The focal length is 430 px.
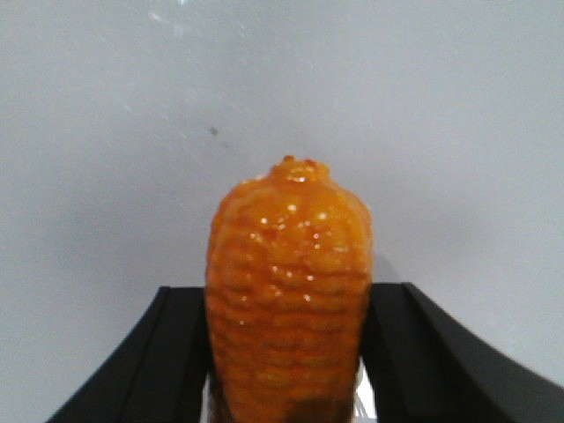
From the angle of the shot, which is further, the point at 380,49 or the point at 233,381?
the point at 380,49

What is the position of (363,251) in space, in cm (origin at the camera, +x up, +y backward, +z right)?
(-1.2, -10.3, 2.0)

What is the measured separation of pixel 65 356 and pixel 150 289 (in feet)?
0.141

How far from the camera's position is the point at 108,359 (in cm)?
8.3

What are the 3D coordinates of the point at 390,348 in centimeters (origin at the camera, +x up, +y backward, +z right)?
(-3.0, -8.8, 2.3)

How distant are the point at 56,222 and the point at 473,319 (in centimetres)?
15.8

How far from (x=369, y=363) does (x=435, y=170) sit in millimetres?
79

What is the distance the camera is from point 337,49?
0.509 feet

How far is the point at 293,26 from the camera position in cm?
15.6

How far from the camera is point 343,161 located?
6.19 inches

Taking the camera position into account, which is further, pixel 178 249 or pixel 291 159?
pixel 178 249

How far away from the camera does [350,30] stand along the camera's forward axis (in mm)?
154

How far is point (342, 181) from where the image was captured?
158 mm

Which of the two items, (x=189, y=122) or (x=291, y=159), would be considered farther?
(x=189, y=122)

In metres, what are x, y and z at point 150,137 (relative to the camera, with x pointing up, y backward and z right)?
(0.024, -0.163, -0.048)

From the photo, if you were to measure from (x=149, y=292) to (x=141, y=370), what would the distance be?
88 mm

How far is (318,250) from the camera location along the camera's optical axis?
0.093 metres

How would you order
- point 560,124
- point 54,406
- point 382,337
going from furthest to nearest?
point 54,406, point 560,124, point 382,337

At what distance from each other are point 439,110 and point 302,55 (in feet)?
0.171

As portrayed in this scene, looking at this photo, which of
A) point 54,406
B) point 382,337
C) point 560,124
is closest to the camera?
point 382,337

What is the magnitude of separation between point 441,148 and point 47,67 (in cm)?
14.8

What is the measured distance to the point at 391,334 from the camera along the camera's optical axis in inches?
3.63

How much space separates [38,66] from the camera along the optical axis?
0.540ft
